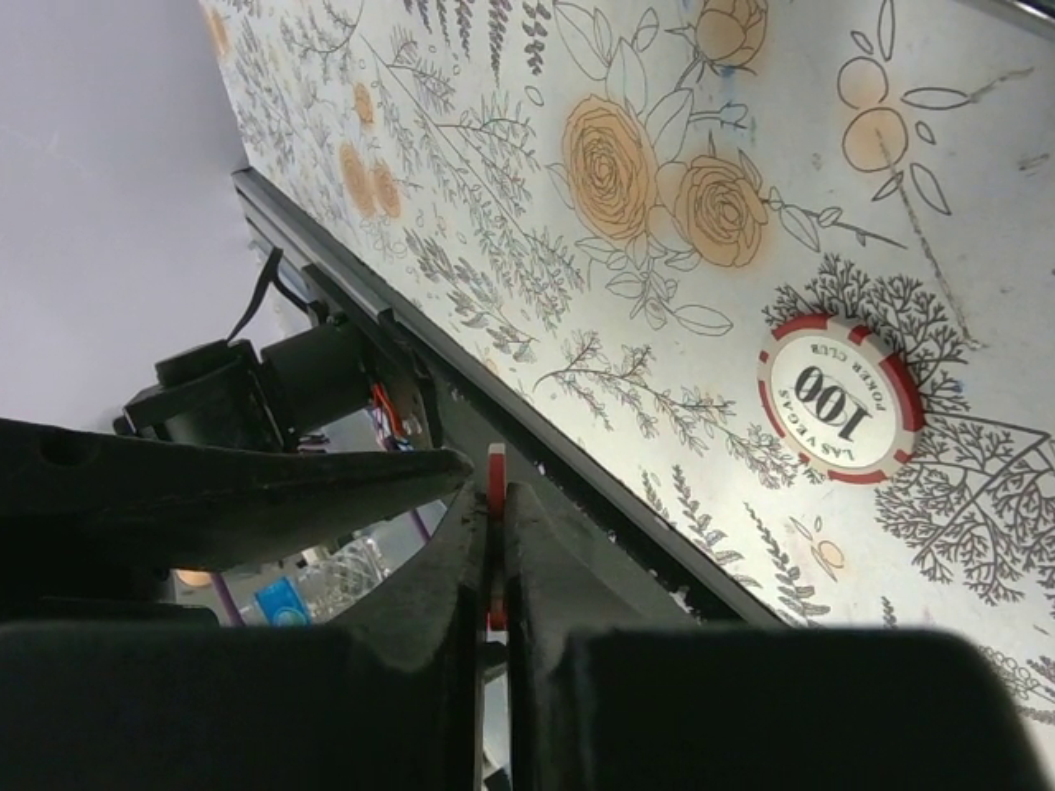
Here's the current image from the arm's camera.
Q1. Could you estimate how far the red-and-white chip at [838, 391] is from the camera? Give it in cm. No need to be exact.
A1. 15cm.

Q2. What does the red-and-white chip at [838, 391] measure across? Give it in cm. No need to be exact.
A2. 4cm.

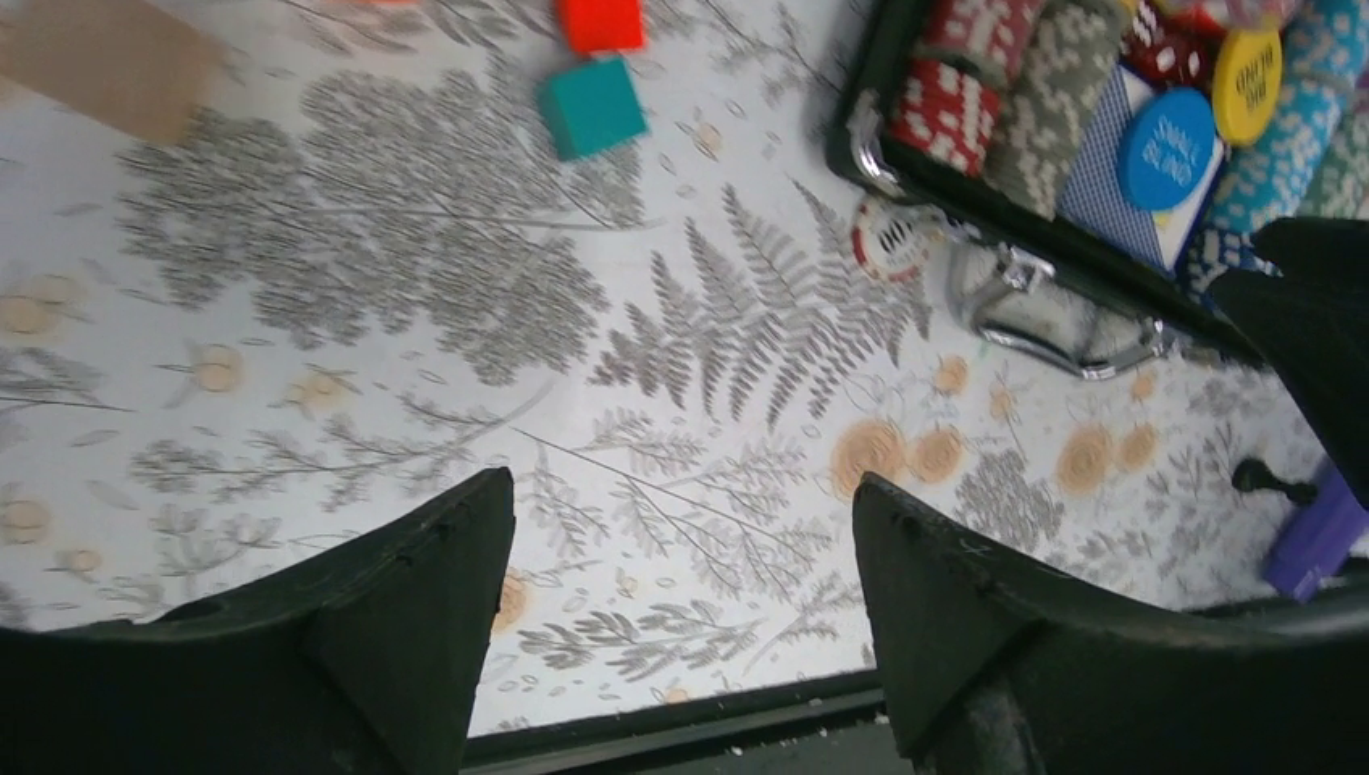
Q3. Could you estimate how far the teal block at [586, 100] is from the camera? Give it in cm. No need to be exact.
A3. 21cm.

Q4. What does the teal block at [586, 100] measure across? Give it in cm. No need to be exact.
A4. 3cm.

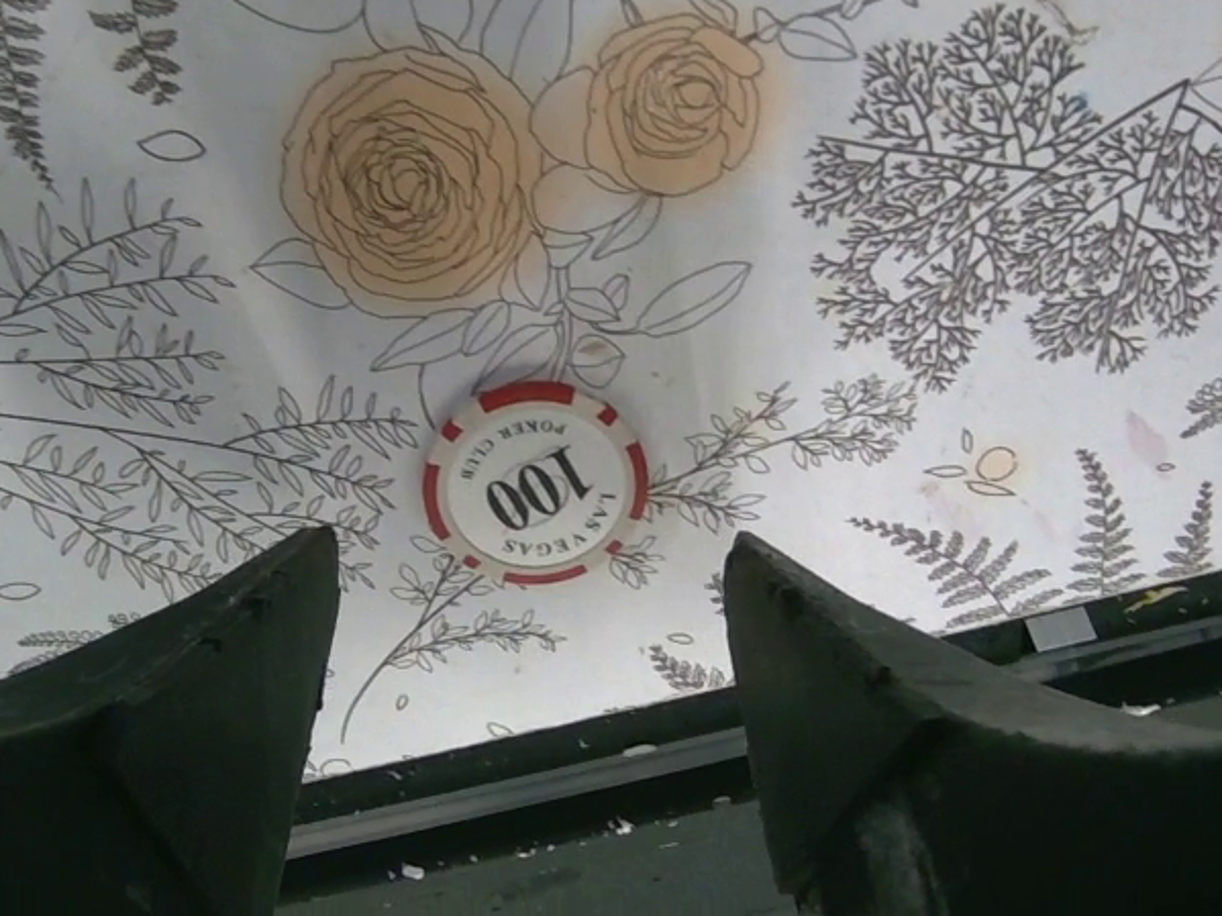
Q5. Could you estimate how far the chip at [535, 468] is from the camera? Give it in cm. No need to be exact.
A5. 16cm.

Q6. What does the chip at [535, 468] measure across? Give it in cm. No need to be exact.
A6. 4cm.

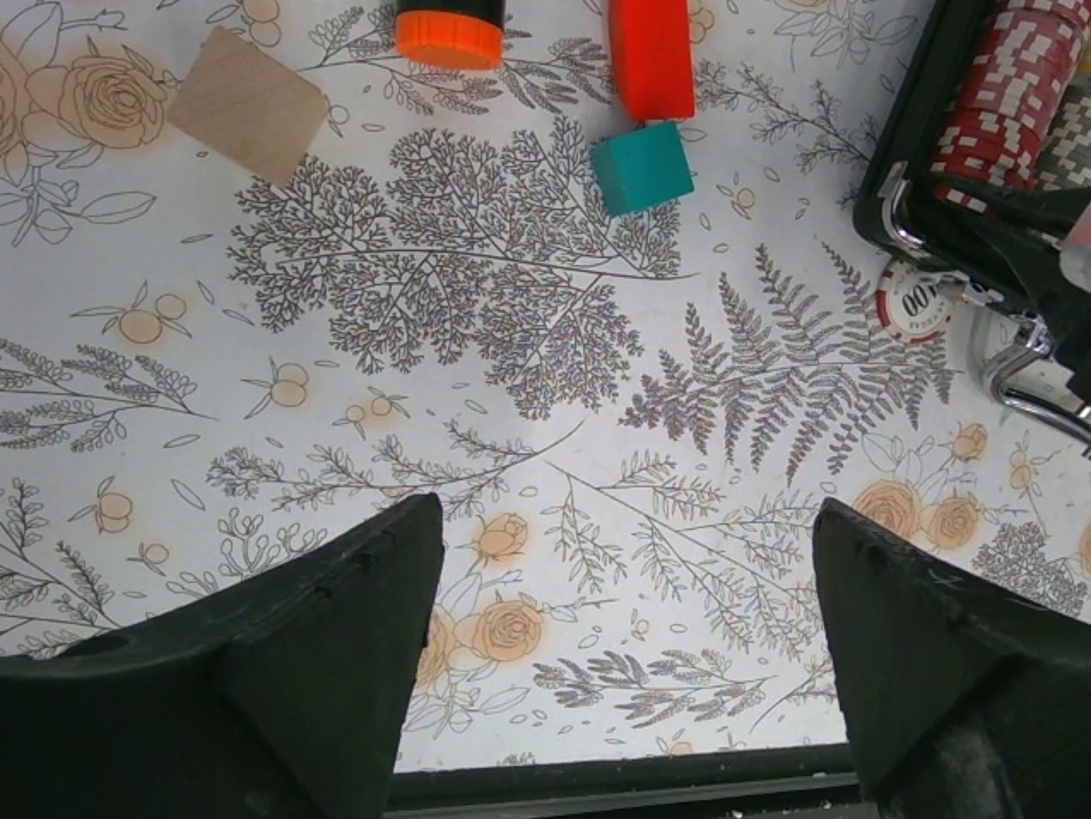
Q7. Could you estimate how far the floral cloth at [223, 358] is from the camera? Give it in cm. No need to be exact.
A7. 24cm.

